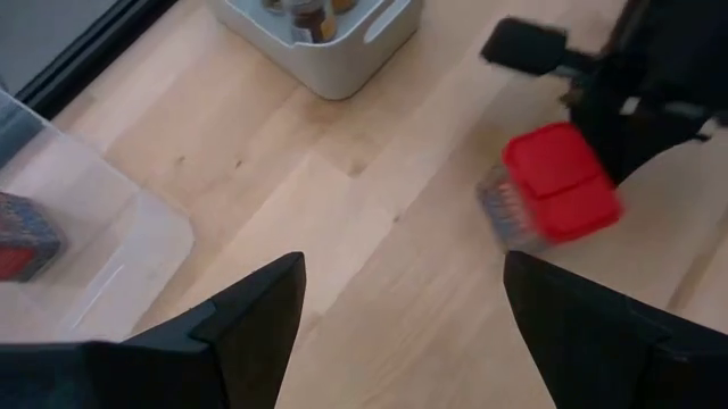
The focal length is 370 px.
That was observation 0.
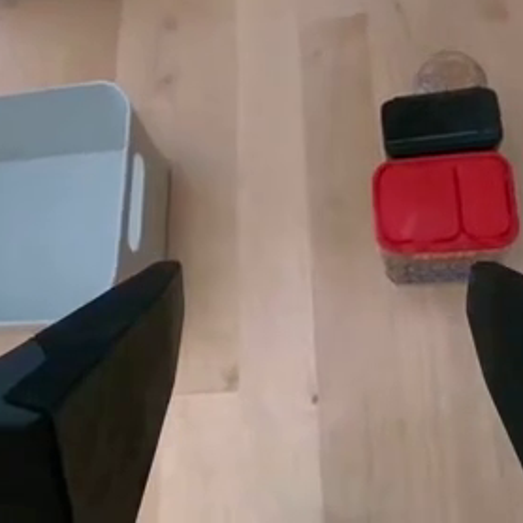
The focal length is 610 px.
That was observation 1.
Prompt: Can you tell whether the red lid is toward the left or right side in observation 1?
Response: right

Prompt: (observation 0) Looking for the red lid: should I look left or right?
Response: right

